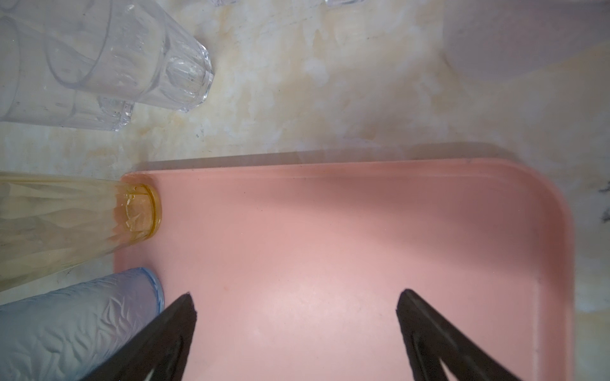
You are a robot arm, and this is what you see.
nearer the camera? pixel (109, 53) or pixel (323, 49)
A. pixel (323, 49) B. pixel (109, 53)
B. pixel (109, 53)

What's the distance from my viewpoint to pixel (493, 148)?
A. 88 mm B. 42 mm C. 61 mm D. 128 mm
D. 128 mm

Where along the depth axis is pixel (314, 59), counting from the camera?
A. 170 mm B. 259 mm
A. 170 mm

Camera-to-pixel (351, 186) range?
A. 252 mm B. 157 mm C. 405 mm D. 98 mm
B. 157 mm

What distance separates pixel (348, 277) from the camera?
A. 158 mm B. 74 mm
A. 158 mm

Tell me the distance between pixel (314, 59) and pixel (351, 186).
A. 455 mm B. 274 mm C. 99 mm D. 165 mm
C. 99 mm

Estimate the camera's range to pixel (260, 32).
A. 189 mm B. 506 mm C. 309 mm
A. 189 mm

